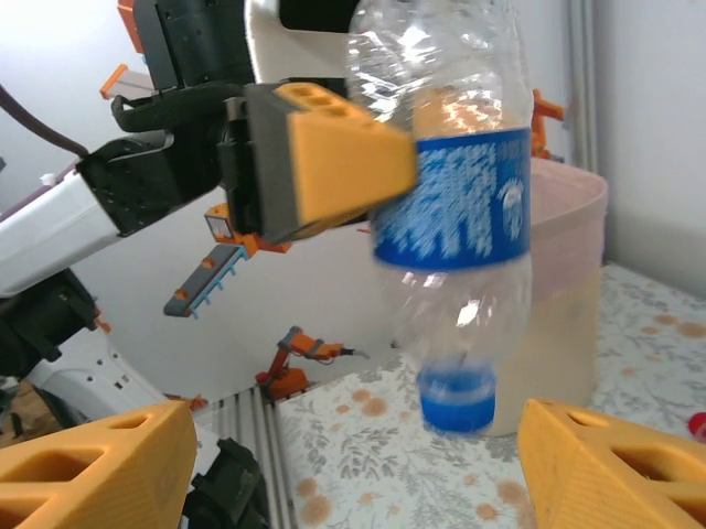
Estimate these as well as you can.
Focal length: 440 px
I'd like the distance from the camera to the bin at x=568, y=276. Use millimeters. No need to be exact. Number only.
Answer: 458
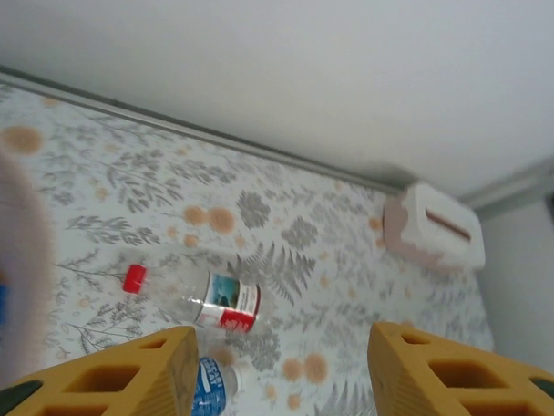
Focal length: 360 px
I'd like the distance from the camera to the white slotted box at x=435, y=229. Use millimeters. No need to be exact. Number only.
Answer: 645
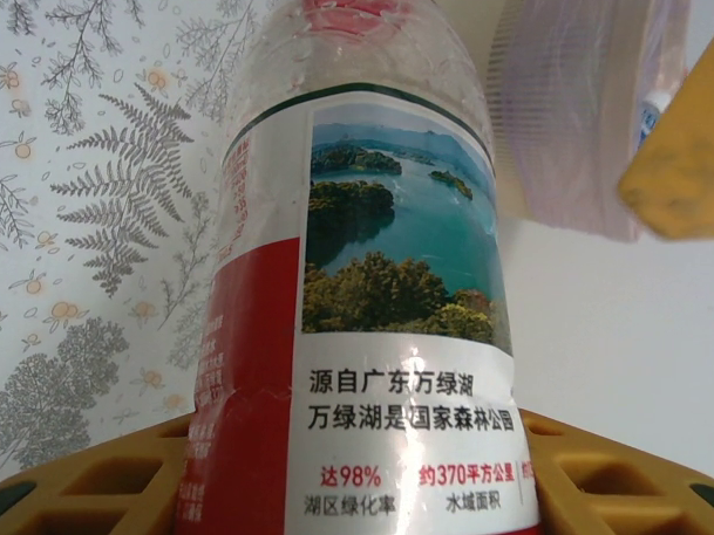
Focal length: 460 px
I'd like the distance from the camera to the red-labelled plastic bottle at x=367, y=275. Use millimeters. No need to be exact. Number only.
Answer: 58
